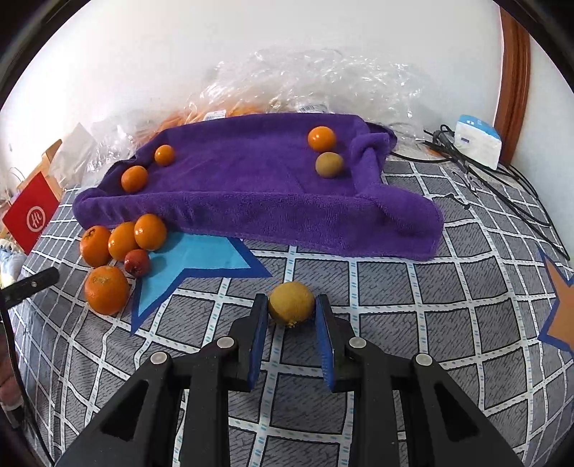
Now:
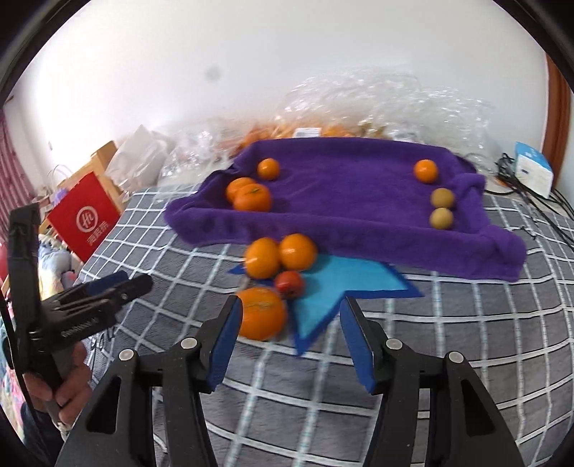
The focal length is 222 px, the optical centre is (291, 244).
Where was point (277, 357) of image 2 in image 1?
[118, 332]
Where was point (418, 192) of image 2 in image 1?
[308, 161]
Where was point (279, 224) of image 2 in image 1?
[138, 204]
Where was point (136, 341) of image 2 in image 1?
[44, 321]
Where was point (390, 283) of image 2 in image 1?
[232, 260]
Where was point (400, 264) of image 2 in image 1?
[253, 240]
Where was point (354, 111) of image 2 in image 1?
[265, 89]
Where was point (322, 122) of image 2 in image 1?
[232, 104]
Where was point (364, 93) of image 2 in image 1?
[278, 71]
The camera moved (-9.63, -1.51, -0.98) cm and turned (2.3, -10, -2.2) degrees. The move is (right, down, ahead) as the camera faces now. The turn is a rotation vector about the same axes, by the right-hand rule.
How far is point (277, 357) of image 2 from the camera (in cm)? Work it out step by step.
In image 1: (118, 332)
Lens distortion: too large to triangulate
Depth ≈ 14.2 cm
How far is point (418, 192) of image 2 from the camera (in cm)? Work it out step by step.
In image 1: (308, 161)
Lens distortion: too large to triangulate
Depth ≈ 23.7 cm
